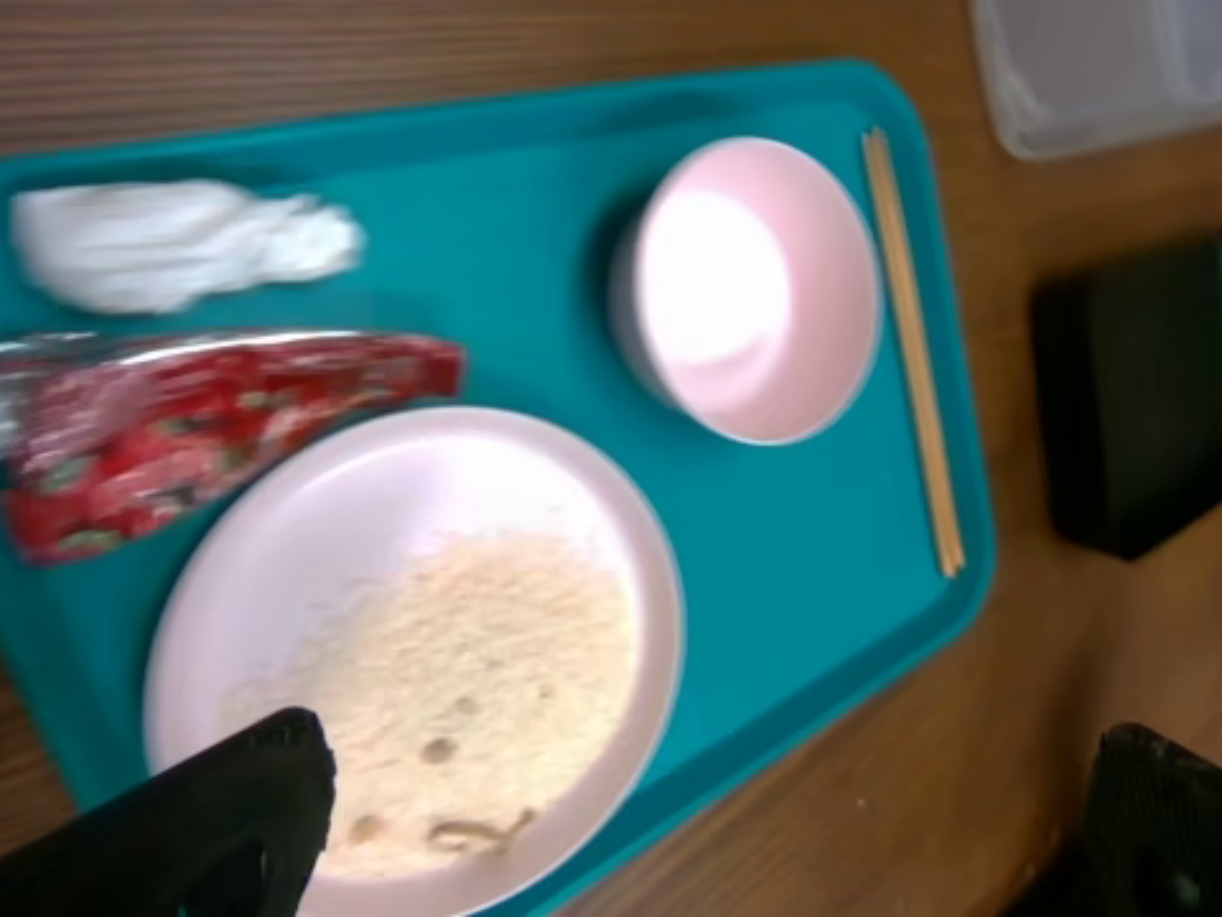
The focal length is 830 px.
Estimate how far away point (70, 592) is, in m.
0.245
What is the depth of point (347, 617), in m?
0.285
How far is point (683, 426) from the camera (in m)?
0.365
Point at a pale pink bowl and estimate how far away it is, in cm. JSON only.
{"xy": [747, 268], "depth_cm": 35.8}
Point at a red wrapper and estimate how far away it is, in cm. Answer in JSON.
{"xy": [131, 424], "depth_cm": 23.9}
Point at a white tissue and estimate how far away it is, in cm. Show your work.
Location: (131, 245)
Edges: (186, 181), (191, 301)
Span in the image = √((191 - 186)² + (301 - 181)²) = 120 px
Real span ≈ 3.4 cm
Depth = focal length × real span / span in the image = 830 × 3.4 / 120 = 23.5 cm
